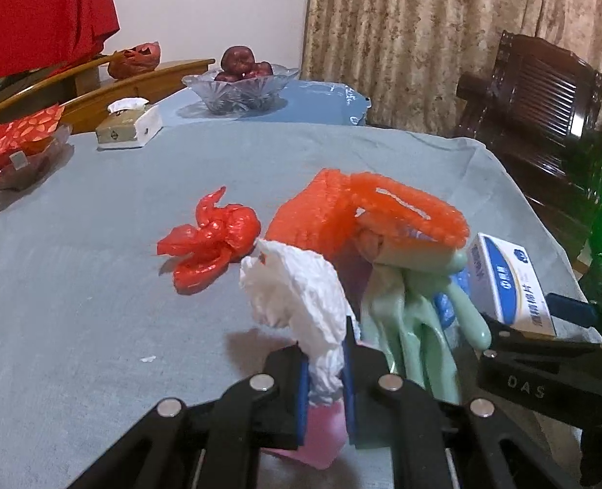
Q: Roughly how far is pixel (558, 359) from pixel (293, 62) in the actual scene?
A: roughly 268.1 cm
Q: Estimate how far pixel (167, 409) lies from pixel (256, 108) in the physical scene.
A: ~63.8 cm
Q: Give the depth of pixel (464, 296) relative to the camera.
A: I'd say 14.5 cm.
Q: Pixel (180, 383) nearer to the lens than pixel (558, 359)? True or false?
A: False.
